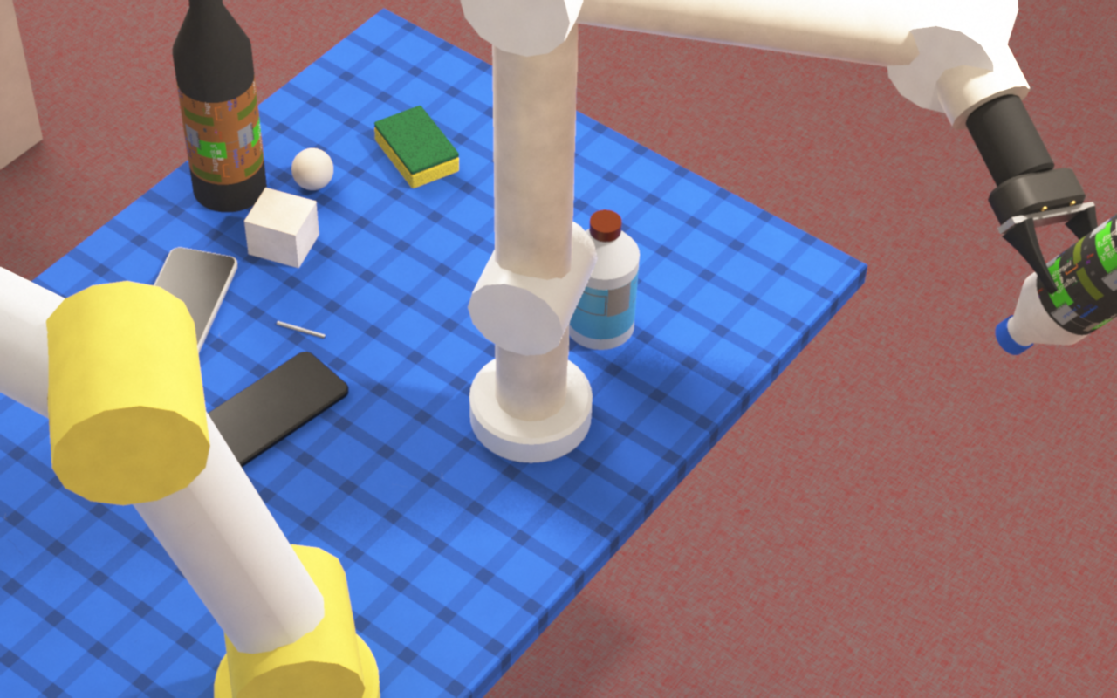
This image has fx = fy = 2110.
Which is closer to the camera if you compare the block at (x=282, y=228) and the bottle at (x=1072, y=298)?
The bottle

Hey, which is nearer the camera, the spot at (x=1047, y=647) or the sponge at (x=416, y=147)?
The sponge at (x=416, y=147)

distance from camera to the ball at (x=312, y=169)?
2.15m

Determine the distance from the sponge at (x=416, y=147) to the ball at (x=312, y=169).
0.11m

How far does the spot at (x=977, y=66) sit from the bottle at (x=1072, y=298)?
0.20m

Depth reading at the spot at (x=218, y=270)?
2.09m

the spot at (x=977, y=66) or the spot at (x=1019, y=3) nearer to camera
The spot at (x=977, y=66)

